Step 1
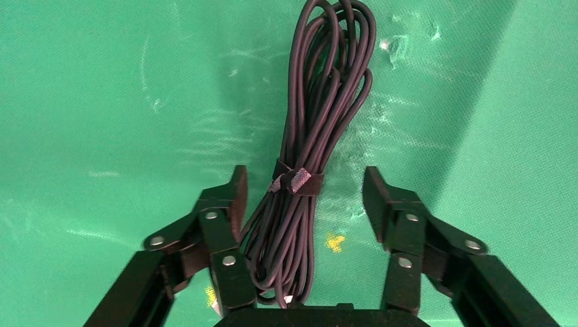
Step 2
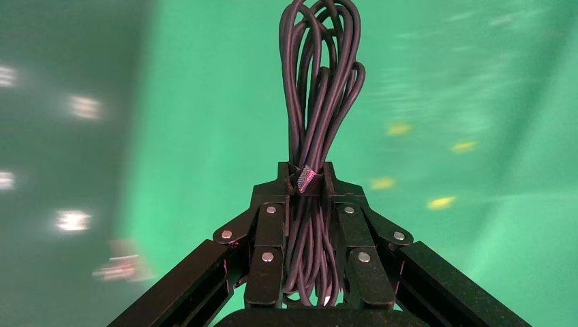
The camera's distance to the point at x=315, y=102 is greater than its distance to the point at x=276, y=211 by 1.0 inches.
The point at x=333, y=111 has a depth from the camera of 5.6 inches.
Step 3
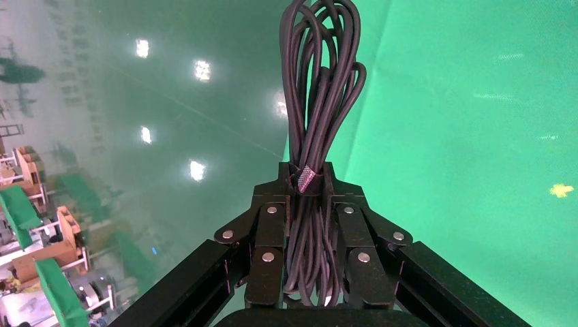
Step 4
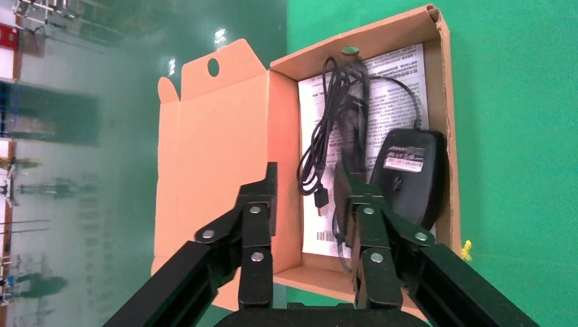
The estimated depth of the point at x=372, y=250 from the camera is 3.8 inches.
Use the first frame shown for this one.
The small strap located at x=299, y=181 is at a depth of 5.9 inches.
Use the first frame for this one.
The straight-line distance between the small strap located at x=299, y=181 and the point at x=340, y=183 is 1.8 inches.
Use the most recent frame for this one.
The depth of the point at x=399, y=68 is 9.3 inches.
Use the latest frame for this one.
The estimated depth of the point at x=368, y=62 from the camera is 9.9 inches.
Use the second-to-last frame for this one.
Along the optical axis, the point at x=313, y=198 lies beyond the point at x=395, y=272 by 2.0 inches.
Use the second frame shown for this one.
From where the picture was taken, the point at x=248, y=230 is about 4.2 inches away.
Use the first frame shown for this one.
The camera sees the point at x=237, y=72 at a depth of 6.8 inches.
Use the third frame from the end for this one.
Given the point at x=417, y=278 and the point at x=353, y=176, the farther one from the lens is the point at x=353, y=176.
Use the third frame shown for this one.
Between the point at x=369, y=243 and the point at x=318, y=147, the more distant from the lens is the point at x=318, y=147.
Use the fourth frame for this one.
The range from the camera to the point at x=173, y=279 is 3.4 inches.
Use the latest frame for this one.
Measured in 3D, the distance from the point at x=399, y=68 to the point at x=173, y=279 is 8.8 inches.
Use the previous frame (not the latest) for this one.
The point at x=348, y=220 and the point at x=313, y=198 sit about 1.6 inches from each other.
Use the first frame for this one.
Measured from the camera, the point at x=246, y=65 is 6.7 inches away.
